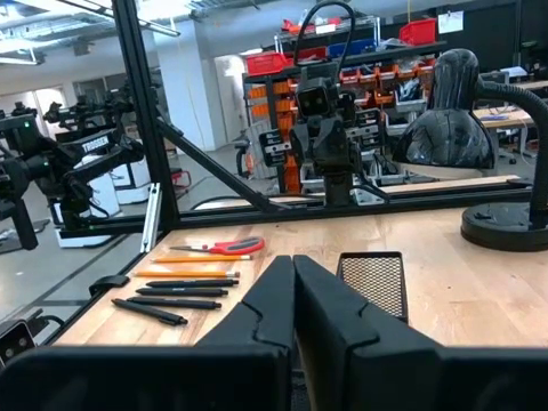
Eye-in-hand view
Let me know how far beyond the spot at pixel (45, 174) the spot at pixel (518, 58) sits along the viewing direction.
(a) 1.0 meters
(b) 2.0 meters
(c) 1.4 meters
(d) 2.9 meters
(d) 2.9 meters
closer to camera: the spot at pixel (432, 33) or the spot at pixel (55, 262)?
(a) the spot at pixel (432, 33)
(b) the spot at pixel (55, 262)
(a) the spot at pixel (432, 33)
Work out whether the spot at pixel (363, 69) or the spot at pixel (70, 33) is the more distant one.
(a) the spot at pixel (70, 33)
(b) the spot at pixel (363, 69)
(a) the spot at pixel (70, 33)
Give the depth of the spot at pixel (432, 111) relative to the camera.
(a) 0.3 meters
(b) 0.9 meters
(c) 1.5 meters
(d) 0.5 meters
(d) 0.5 meters
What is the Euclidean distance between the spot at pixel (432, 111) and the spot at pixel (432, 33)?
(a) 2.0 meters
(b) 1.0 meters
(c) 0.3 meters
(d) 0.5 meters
(a) 2.0 meters
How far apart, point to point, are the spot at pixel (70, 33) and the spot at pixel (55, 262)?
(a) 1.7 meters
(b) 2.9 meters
(b) 2.9 meters
